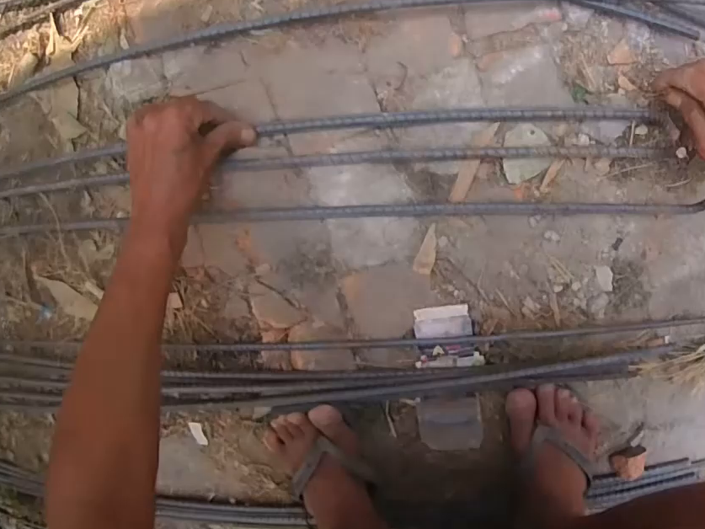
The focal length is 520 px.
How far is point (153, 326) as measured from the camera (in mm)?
384

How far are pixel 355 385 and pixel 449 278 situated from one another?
150 mm

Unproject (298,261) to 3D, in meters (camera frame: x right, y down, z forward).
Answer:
(-0.058, -0.003, 0.543)

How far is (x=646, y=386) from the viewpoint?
542 mm

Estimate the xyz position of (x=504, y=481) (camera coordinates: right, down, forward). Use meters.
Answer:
(0.165, 0.261, 0.560)

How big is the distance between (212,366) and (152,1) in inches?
16.13

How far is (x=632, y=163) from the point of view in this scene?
460 mm

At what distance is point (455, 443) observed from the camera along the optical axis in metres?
0.570

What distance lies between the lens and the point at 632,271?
0.498 meters

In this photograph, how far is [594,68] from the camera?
43.9cm

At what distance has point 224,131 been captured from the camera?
474mm

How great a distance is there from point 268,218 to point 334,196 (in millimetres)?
77

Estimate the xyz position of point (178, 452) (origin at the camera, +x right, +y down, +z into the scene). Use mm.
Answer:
(-247, 240, 633)

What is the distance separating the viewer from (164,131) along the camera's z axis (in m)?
0.426

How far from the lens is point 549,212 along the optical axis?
490 mm

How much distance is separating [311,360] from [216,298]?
127mm
